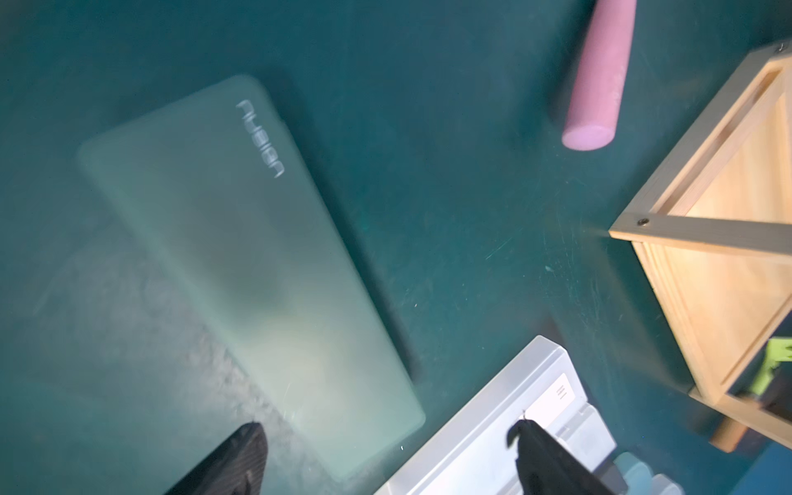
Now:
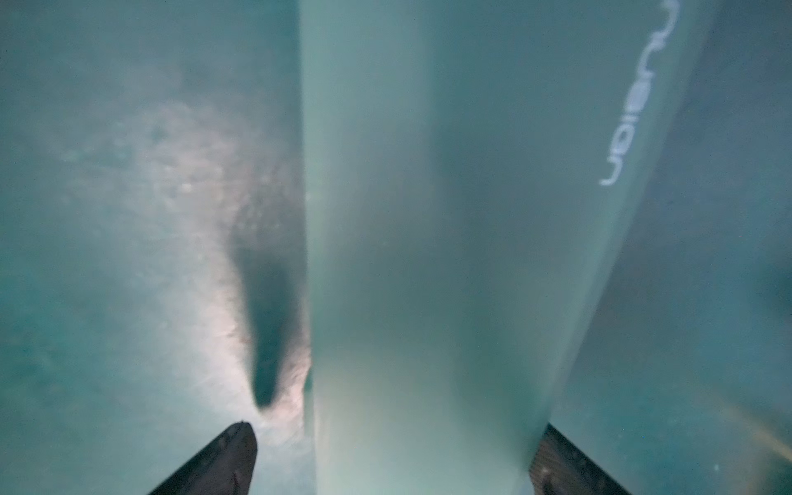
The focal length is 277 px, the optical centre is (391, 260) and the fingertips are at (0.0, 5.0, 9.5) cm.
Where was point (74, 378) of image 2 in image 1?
[106, 437]
